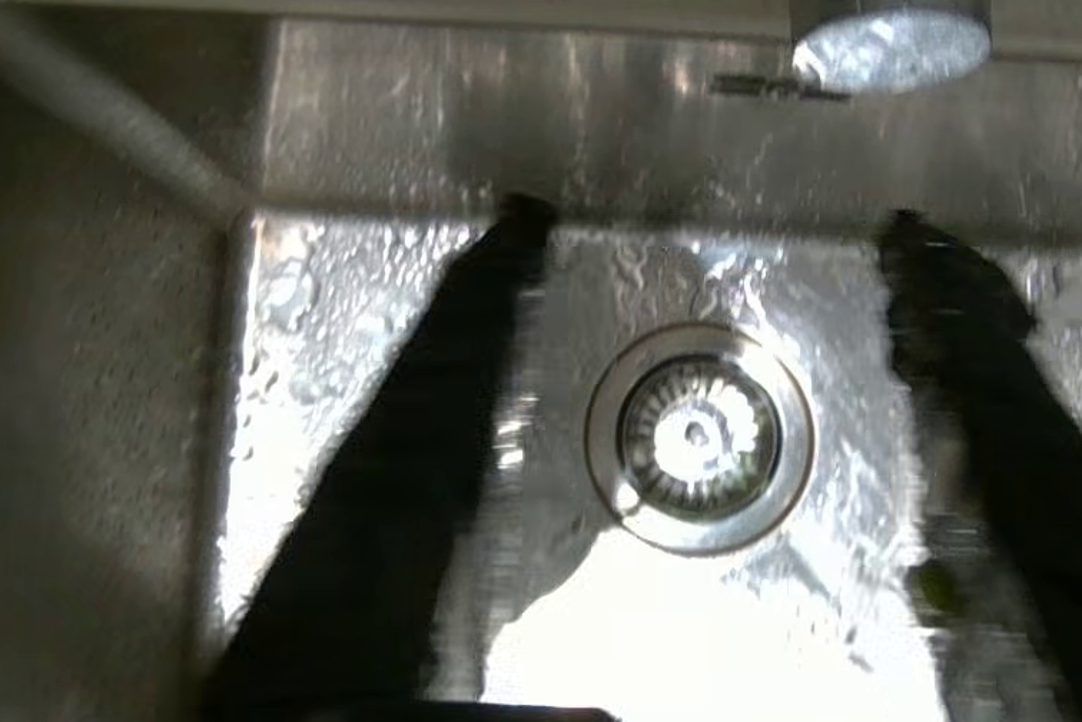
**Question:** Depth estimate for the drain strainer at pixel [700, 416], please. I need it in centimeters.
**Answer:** 47.1 centimeters.

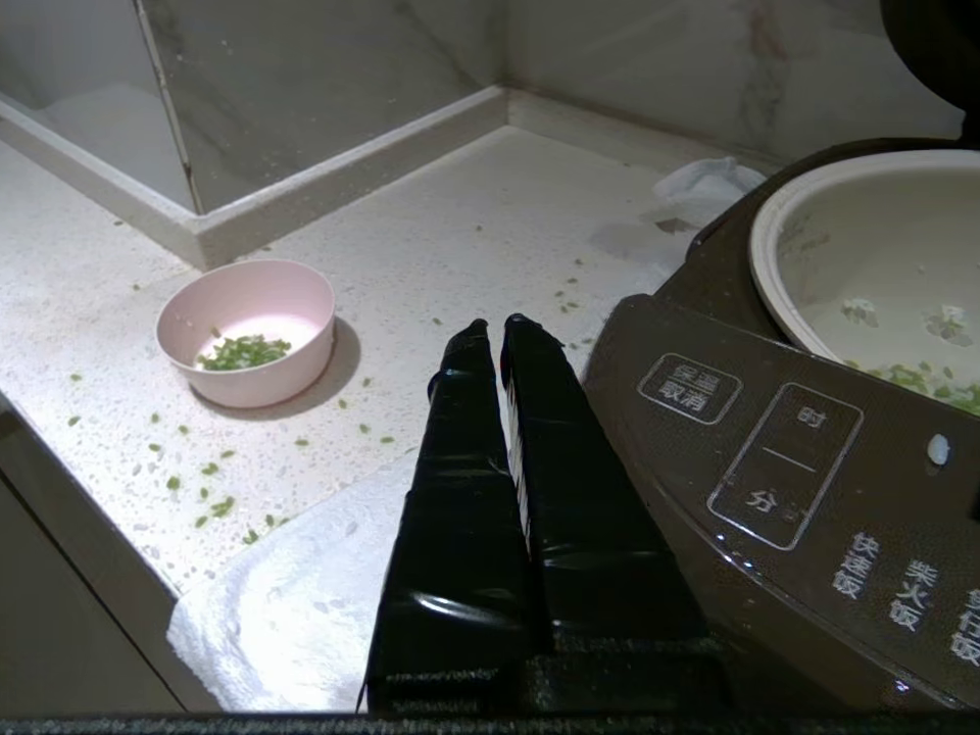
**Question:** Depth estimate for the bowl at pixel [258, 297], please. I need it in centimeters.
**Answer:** 48.0 centimeters.

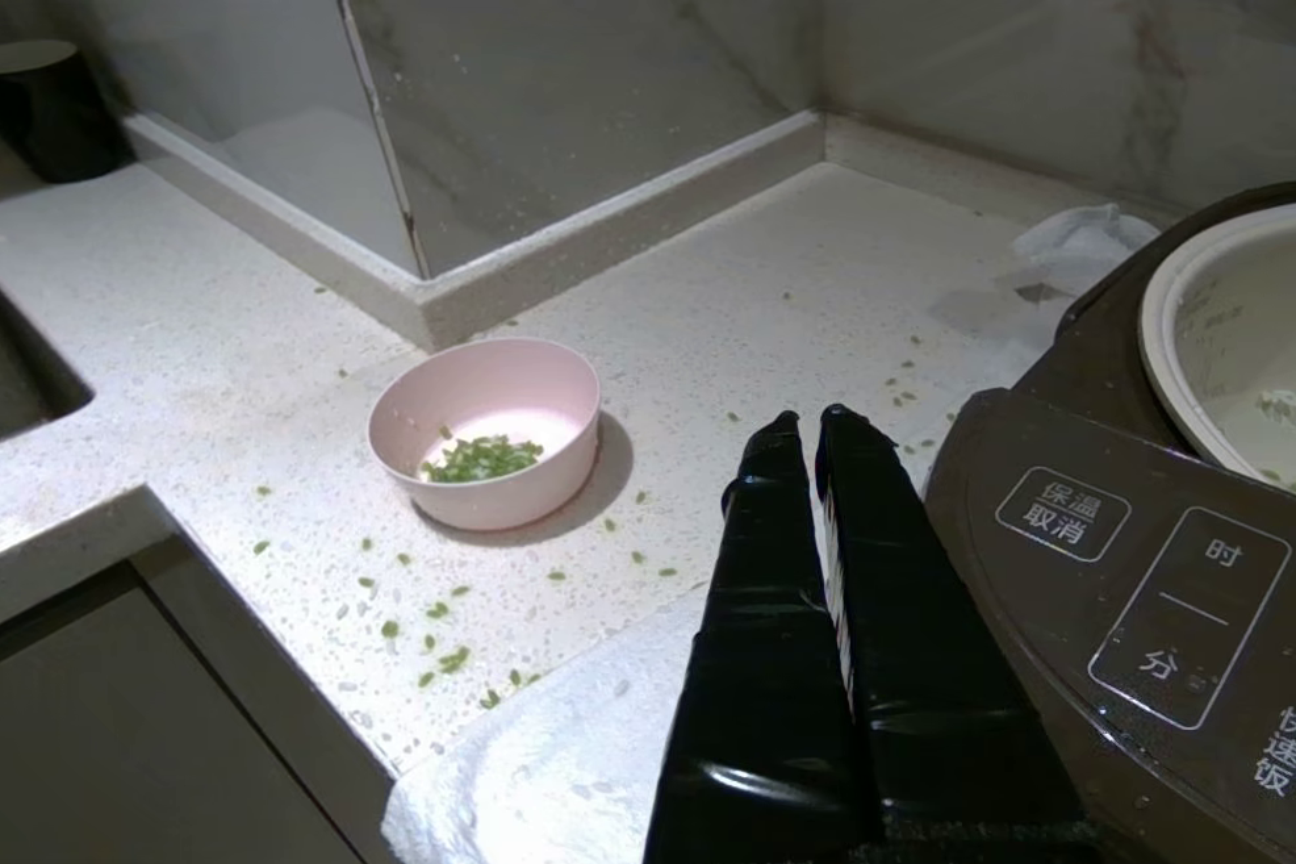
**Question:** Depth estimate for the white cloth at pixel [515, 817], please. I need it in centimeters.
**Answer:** 31.3 centimeters.

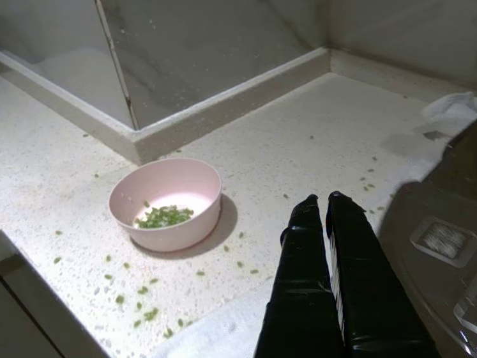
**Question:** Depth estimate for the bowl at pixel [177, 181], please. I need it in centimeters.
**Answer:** 47.7 centimeters.

